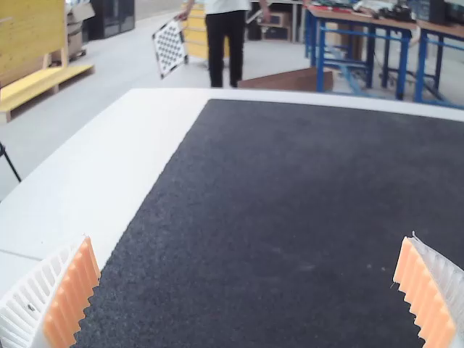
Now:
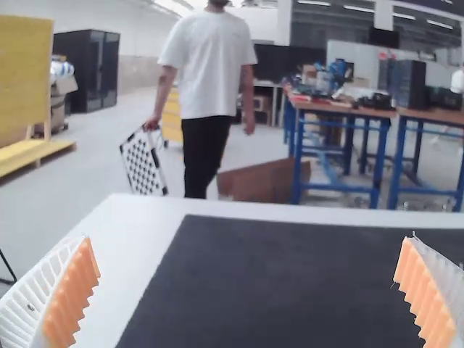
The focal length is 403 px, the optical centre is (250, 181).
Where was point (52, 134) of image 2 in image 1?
[70, 61]
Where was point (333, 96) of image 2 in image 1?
[354, 7]
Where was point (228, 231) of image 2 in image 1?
[252, 112]
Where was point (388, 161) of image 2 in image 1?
[410, 76]
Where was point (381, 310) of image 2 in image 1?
[417, 185]
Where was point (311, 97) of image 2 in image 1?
[332, 7]
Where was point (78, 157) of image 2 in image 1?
[97, 79]
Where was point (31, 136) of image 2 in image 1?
[48, 65]
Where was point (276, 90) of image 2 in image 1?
[296, 7]
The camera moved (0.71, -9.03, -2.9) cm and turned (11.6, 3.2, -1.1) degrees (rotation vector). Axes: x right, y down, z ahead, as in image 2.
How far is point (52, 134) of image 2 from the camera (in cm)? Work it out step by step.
Match in image 1: (70, 61)
Lens distortion: too large to triangulate
Depth by eye: about 582.3 cm
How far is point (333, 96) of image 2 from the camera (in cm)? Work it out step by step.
Match in image 1: (354, 7)
Lens distortion: too large to triangulate
Depth by eye: about 349.5 cm
